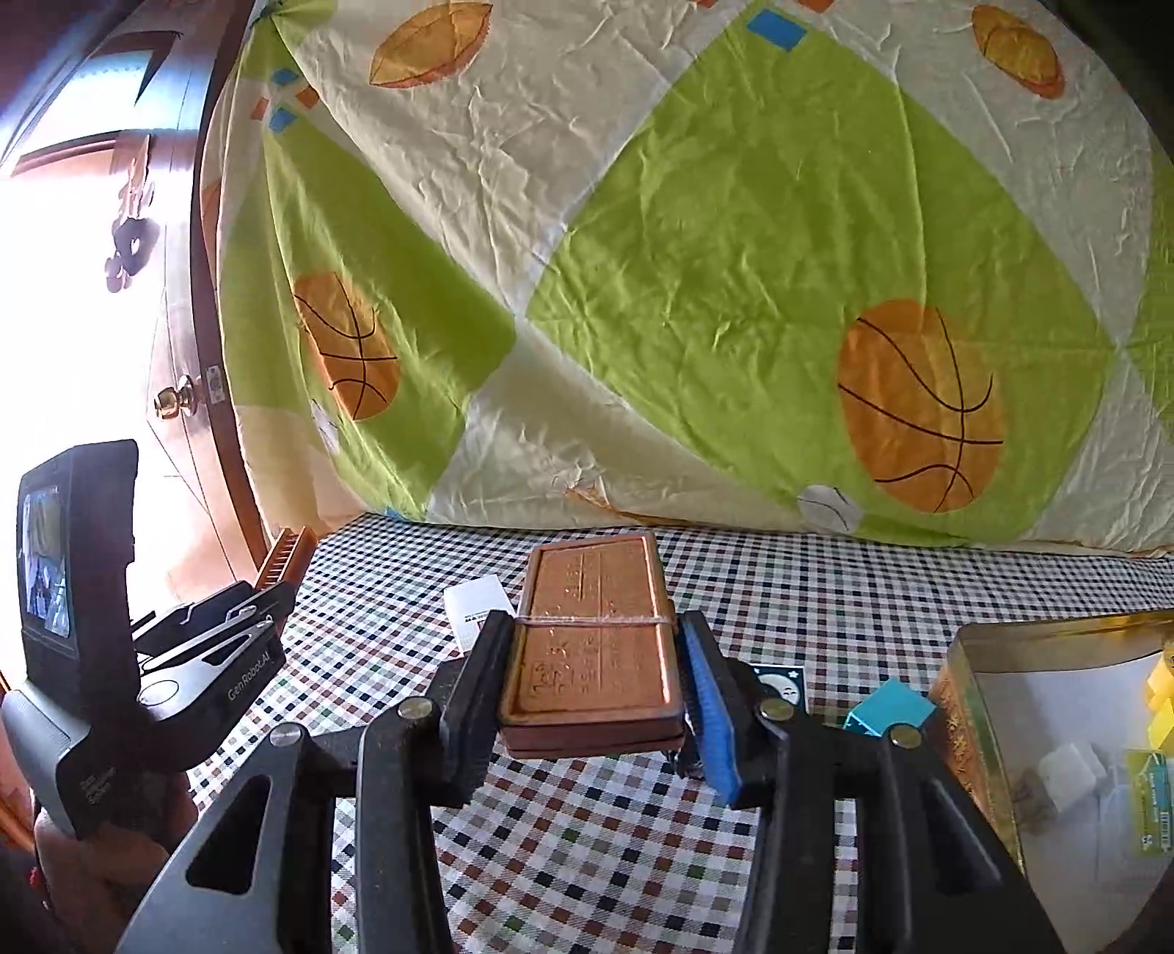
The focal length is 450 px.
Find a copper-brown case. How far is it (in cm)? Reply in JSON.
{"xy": [585, 690], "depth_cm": 9.7}
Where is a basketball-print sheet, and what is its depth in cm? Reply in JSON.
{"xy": [837, 266], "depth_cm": 24.4}
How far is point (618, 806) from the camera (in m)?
0.170
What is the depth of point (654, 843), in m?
0.150
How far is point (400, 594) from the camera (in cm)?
34.6
